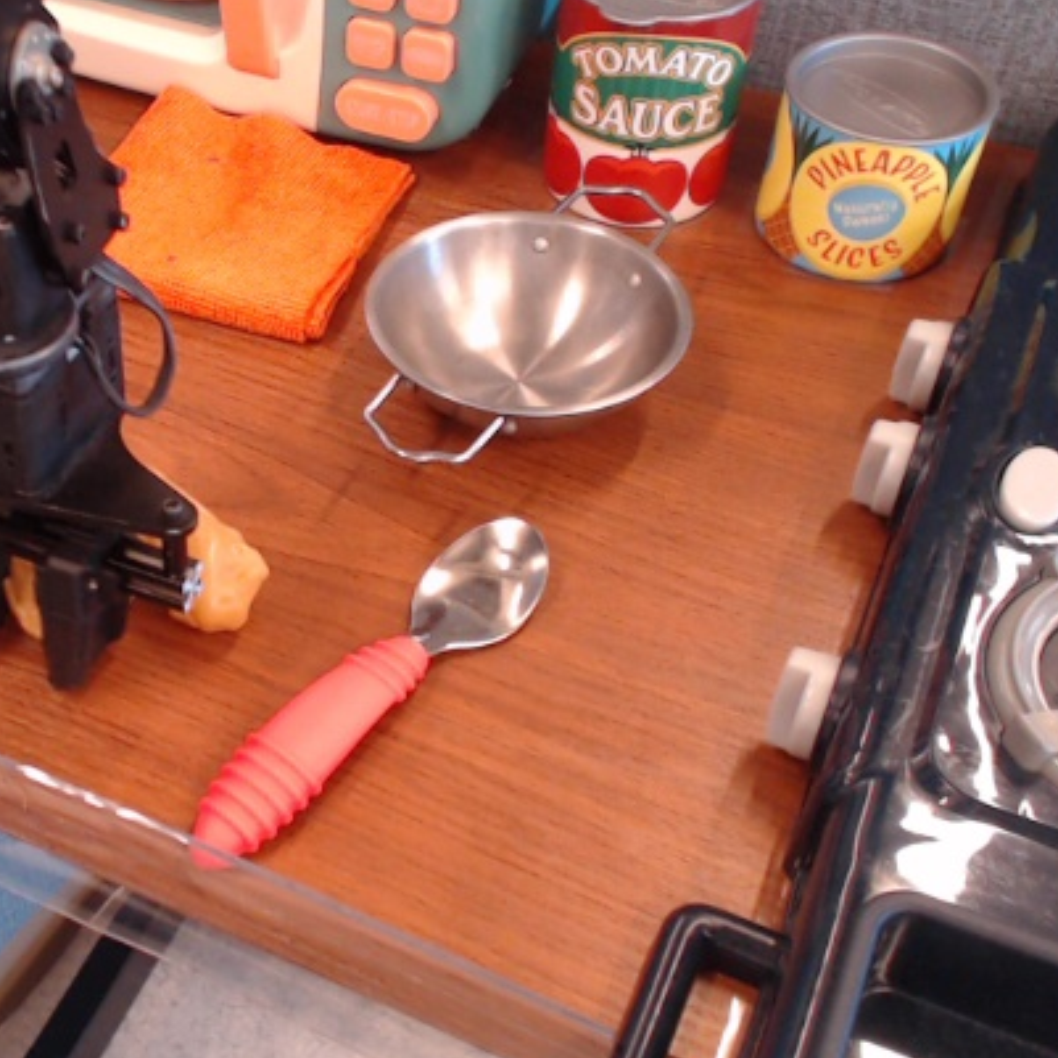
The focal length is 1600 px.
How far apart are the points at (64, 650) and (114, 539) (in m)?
0.04
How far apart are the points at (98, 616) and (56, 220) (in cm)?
11.0
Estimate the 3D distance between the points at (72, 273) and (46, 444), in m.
0.05
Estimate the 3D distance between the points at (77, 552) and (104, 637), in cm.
4.5
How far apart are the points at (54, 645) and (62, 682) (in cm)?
1.5
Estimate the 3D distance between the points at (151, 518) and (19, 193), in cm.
8.5
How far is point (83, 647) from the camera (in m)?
0.41
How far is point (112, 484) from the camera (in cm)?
39.4
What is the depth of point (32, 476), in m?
0.38
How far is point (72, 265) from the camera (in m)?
0.35
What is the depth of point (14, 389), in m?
0.37
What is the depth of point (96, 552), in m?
0.40
